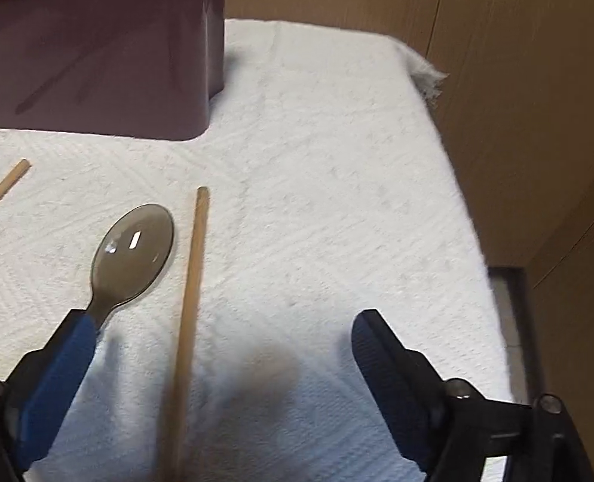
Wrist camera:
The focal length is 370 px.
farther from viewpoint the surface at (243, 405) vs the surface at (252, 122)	the surface at (252, 122)
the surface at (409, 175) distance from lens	21.1 centimetres
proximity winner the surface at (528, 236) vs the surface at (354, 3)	the surface at (354, 3)
